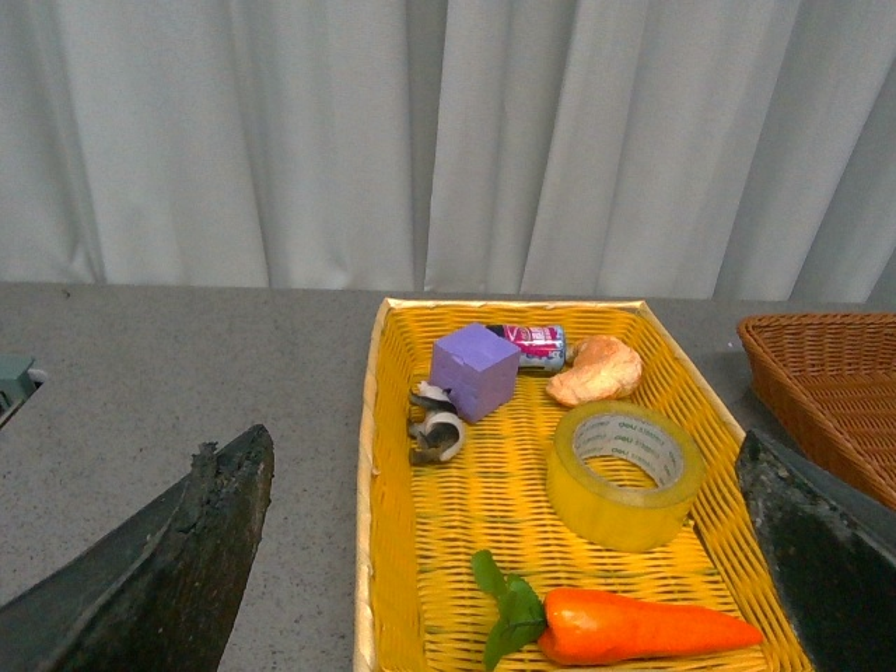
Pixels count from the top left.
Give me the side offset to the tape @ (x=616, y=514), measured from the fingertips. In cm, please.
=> Right: 10.7 centimeters
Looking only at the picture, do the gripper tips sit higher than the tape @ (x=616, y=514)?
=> Yes
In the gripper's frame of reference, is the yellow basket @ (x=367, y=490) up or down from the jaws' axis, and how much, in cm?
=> Down: 18.8 centimeters
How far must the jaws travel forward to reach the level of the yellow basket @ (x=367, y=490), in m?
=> Approximately 0.179 meters
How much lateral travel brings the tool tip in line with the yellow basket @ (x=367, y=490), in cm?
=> Left: 6.0 centimeters
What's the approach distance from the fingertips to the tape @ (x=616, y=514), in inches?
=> Approximately 7.6 inches
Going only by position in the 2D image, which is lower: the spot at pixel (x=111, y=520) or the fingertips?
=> The spot at pixel (x=111, y=520)
